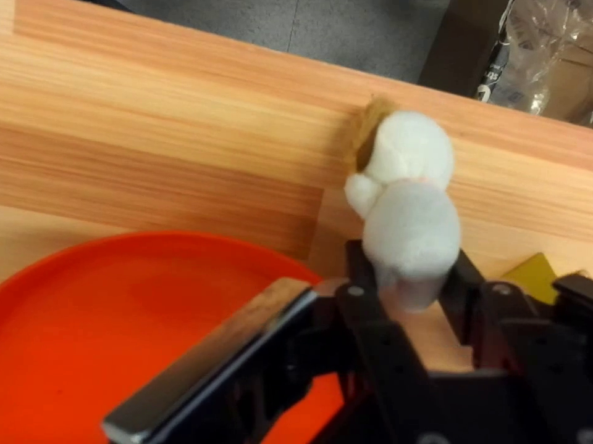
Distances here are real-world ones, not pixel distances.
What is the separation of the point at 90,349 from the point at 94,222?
0.164ft

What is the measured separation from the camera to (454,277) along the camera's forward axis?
0.14 meters

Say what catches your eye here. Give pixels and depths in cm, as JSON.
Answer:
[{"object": "plush toy", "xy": [412, 147], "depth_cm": 15.4}, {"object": "plate", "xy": [89, 340], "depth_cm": 18.4}]

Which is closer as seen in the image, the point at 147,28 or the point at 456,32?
the point at 147,28

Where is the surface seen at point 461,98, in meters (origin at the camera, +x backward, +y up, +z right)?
(-0.176, 0.049, 0.066)

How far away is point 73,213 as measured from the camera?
0.594 feet

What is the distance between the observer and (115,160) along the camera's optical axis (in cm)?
17.7

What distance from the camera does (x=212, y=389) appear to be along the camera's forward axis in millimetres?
91

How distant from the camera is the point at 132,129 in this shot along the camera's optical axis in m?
0.17

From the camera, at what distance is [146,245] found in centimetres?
17.1

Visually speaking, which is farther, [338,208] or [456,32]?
[456,32]

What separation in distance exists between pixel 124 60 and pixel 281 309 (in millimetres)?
112

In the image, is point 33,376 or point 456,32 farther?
point 456,32

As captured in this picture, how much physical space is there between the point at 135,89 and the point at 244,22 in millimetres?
598

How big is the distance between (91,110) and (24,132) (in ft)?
0.08

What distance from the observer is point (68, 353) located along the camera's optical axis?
185 millimetres

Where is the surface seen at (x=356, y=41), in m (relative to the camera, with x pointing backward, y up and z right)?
(-0.721, 0.289, 0.096)

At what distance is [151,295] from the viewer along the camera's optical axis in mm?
181
